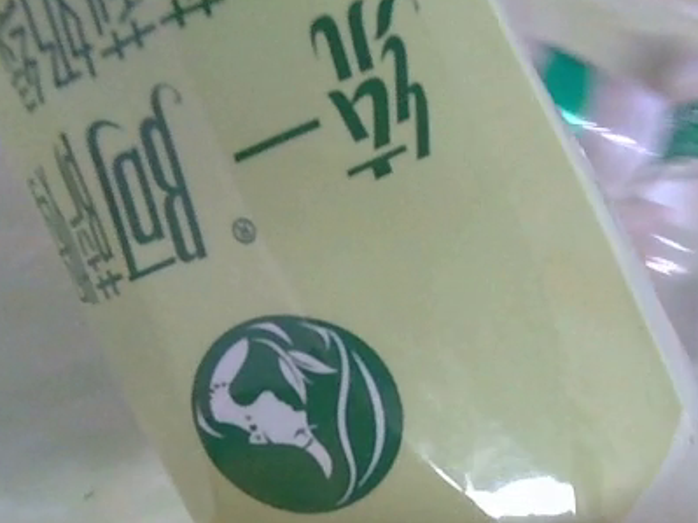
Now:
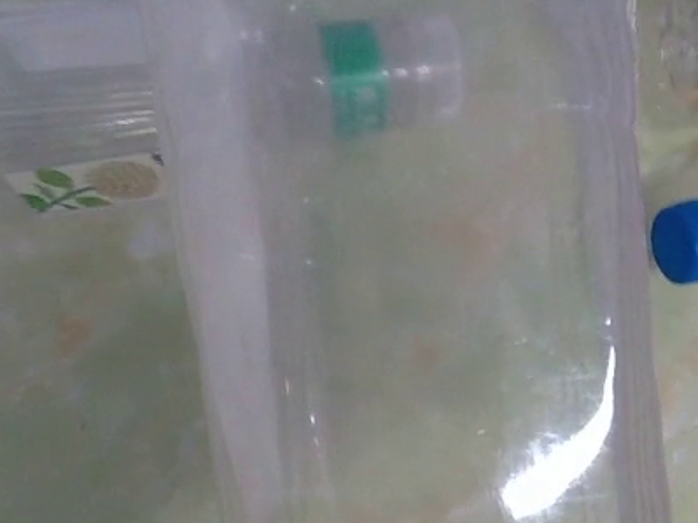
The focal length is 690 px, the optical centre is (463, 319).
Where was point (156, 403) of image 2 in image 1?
hidden
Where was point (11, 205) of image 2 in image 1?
hidden
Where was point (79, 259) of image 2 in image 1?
hidden
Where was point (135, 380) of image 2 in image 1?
hidden
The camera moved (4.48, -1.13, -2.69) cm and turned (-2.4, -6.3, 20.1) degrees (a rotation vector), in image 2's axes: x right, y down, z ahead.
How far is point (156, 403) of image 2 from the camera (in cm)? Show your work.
Match in image 1: hidden, so can't triangulate
Estimated depth ~ 23.2 cm
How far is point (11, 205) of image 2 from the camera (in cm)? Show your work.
Match in image 1: hidden, so can't triangulate
Estimated depth ~ 24.5 cm
